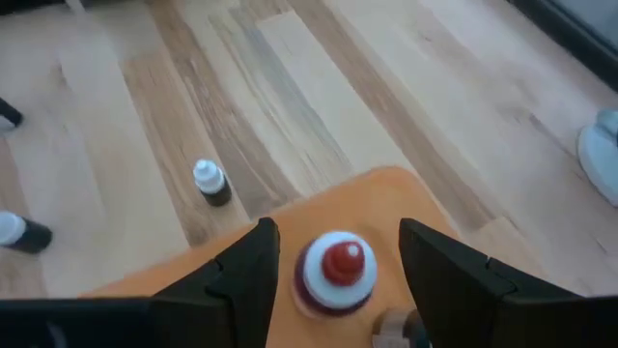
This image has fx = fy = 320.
Input: Suppose a coordinate system puts the white cap at (209,175) at a higher x than the red-capped food coloring bottle at (335,270). Toward which image side, right or left, does x increase?
Options: right | left
Output: left
Input: At a constant speed, which of the red-capped food coloring bottle at (335,270) or the white cap at (209,175) would the camera reach sooner if heading straight for it?
Options: the red-capped food coloring bottle | the white cap
Output: the red-capped food coloring bottle
Input: Which way would you flick the white cap at (209,175), left or right from the camera's view, to widen its gap to the red-capped food coloring bottle at (335,270)?
Options: left | right
Output: left
